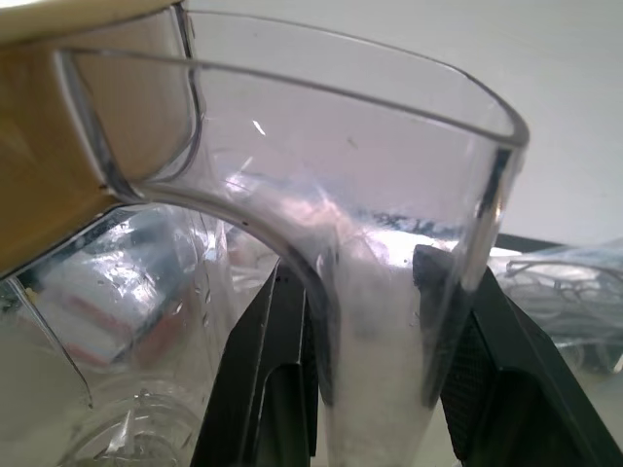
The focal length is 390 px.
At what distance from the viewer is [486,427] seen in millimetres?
63

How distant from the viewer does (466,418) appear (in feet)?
0.22

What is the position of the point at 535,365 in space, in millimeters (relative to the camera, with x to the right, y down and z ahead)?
(35, 21, 59)

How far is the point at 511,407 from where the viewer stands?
0.06 meters

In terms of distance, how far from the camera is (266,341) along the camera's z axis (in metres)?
0.07

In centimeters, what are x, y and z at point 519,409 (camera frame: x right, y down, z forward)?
(3.3, 2.8, 6.0)

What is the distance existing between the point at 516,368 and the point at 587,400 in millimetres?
11

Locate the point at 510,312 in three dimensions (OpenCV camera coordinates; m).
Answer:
(0.037, 0.014, 0.069)

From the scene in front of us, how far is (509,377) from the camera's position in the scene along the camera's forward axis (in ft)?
0.19

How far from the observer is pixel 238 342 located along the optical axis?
2.53 inches

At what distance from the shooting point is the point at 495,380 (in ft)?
0.19

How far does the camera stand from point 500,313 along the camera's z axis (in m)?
0.07

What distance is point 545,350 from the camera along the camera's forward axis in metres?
0.06
